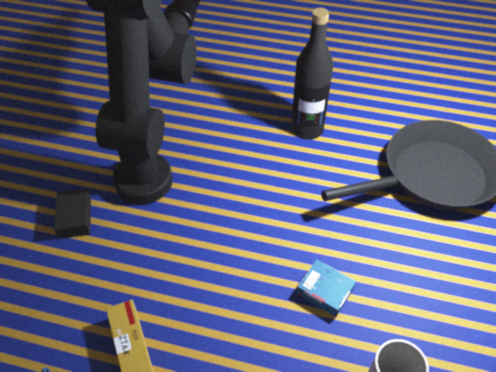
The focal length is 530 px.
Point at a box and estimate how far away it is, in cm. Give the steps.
Position in the image: (73, 214)
Endpoints: (55, 213), (90, 213)
Size in pixels = 90 - 55 = 35 px
Actual size ≈ 6.6 cm
Depth = focal length * actual size / size in pixels = 530 * 6.6 / 35 = 99.9 cm
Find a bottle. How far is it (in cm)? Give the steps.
Position in the image: (312, 81)
Endpoints: (295, 71), (331, 76)
Size in pixels = sqrt((331 - 295)^2 + (76 - 71)^2) = 36 px
Actual size ≈ 7.2 cm
Depth = focal length * actual size / size in pixels = 530 * 7.2 / 36 = 106.0 cm
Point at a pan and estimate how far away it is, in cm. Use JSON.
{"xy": [435, 167], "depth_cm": 113.9}
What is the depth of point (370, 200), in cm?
108.8
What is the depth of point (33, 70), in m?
1.36
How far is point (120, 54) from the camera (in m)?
0.89
